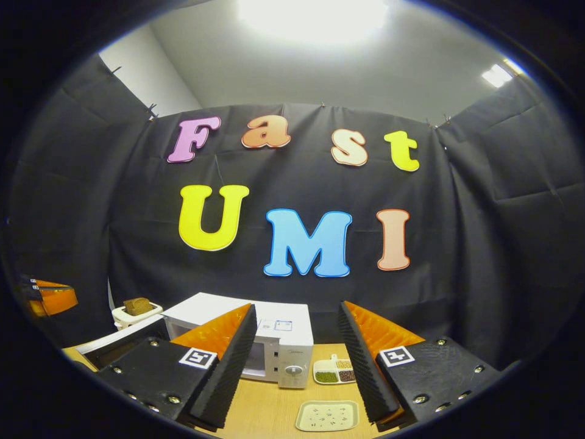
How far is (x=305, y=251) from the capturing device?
70.6 centimetres

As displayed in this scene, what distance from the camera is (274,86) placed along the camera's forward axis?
161.2 cm

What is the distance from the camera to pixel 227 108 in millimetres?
843

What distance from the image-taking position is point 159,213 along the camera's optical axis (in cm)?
71.6

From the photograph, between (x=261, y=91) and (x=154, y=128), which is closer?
(x=154, y=128)

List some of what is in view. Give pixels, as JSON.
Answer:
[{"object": "divided dish", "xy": [334, 371]}, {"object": "plate", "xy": [327, 416]}, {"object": "dark-edged white panel", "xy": [113, 341]}]

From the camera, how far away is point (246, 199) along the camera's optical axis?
2.447 ft

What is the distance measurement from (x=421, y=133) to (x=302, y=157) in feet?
2.386

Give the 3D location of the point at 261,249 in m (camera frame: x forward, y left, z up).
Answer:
(0.709, 0.117, -0.125)

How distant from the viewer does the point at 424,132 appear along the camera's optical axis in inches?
31.94

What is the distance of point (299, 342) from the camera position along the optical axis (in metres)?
0.349

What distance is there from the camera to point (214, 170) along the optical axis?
76.6 centimetres

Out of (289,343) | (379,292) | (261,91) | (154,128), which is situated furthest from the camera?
(261,91)

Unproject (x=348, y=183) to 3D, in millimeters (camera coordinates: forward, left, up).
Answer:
(760, -228, 166)

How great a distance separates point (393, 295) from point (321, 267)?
0.342 meters

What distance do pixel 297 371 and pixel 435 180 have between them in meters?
1.016

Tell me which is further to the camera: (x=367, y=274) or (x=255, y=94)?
(x=255, y=94)

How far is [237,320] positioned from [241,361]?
0.037 metres
